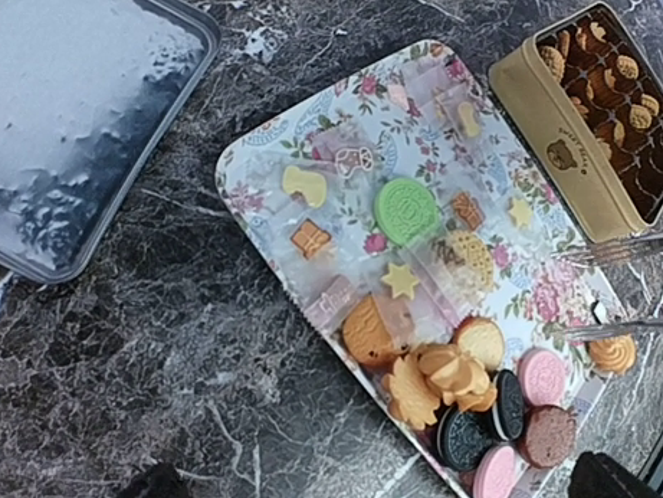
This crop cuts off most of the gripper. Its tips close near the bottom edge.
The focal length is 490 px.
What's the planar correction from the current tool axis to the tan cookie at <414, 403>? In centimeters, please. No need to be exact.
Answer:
right 2 centimeters; down 11 centimeters
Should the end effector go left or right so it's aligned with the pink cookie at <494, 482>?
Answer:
right
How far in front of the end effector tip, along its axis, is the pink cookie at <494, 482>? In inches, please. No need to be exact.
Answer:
around 5 inches
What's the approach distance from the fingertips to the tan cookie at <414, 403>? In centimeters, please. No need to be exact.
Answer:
around 14 centimeters
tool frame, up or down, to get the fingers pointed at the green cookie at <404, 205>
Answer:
down
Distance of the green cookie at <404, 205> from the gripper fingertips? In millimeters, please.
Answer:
around 222 millimeters
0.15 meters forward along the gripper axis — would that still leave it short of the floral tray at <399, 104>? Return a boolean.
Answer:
true
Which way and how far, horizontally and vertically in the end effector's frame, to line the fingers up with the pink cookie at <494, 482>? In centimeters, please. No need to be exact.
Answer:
right 7 centimeters; down 17 centimeters
